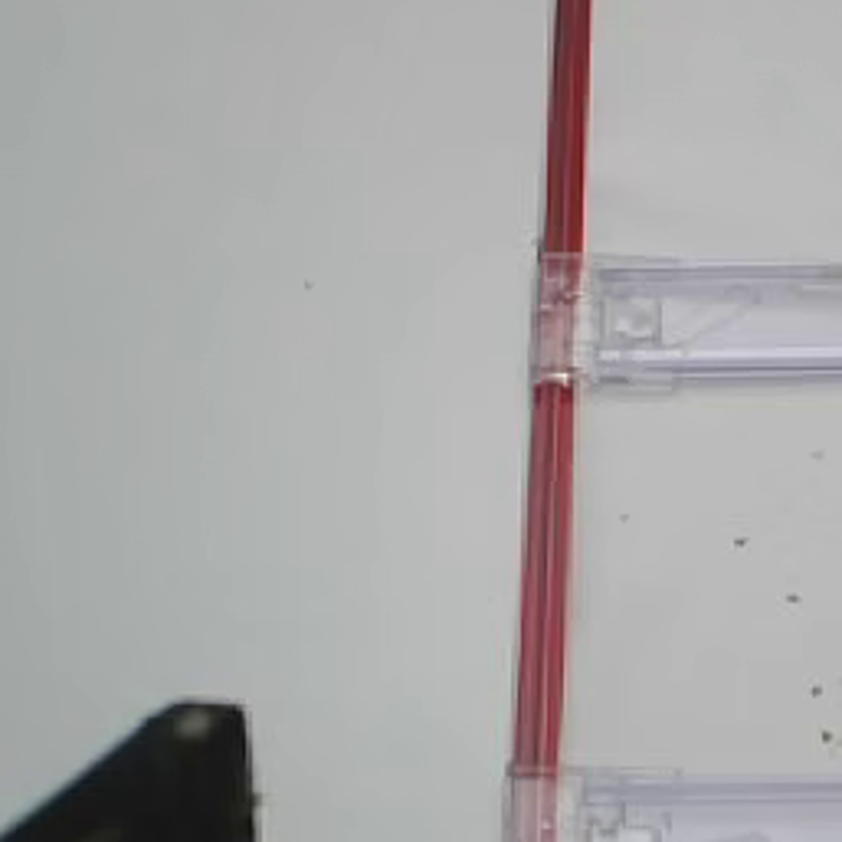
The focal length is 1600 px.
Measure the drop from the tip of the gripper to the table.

21.0 cm

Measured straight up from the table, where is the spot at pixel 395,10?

0.0 cm

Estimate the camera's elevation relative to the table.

32.7 cm

